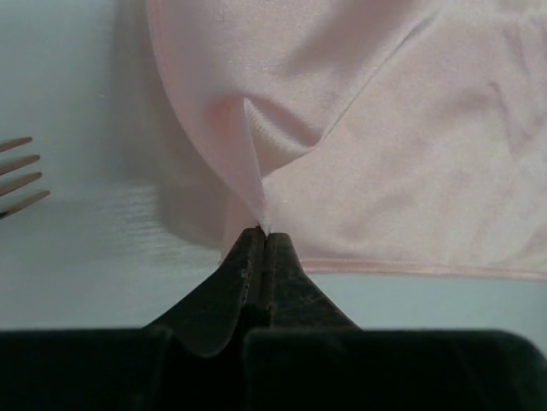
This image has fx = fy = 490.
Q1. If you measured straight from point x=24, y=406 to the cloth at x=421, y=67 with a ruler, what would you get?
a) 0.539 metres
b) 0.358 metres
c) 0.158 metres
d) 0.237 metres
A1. d)

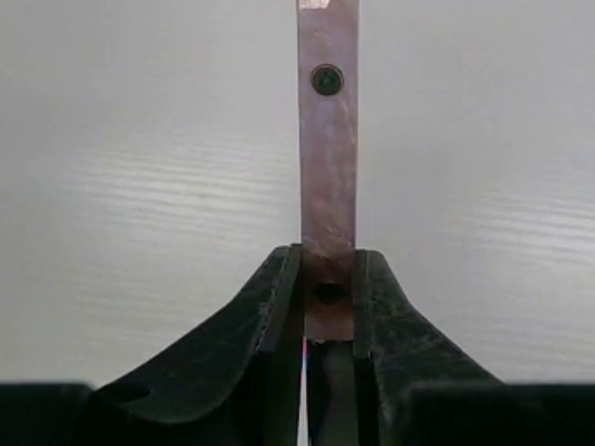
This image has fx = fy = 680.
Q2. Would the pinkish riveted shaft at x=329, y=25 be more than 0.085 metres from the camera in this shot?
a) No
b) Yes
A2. b)

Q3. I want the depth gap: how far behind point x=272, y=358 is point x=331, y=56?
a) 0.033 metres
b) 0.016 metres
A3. a)

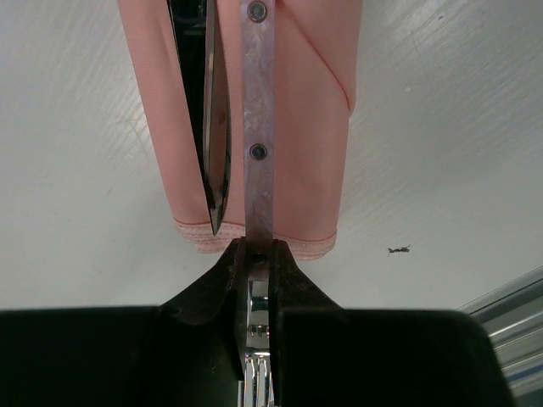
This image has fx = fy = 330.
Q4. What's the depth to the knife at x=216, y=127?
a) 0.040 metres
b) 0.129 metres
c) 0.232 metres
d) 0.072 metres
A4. b)

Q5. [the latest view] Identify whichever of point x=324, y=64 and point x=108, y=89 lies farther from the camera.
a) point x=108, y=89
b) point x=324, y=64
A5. a)

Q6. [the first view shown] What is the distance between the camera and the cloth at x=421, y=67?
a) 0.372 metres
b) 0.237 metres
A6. b)

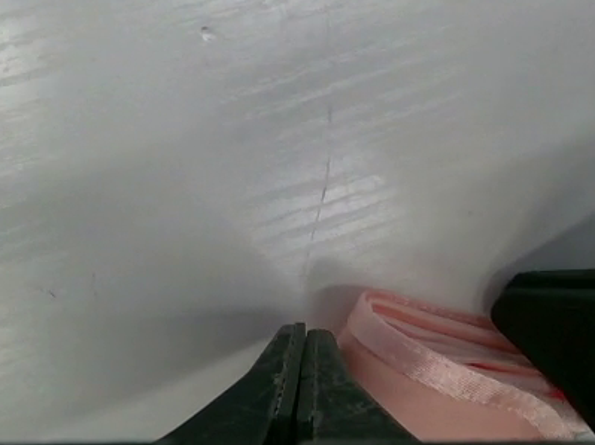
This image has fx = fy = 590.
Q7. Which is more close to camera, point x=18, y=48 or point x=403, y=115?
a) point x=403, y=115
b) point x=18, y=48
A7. b)

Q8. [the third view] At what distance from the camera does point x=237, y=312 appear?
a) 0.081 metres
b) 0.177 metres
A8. a)

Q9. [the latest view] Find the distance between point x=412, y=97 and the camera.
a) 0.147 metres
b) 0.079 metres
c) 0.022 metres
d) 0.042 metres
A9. a)

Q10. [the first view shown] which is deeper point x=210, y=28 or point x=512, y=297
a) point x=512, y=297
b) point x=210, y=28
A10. a)

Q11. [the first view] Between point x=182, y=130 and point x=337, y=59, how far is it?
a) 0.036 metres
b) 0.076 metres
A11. b)

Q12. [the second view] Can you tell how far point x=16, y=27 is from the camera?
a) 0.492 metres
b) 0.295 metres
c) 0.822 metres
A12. b)

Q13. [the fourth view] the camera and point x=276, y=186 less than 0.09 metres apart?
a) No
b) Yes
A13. a)

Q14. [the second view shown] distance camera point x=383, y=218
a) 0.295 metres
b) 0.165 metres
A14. a)

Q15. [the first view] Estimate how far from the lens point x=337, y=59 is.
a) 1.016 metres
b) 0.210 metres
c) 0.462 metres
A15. b)

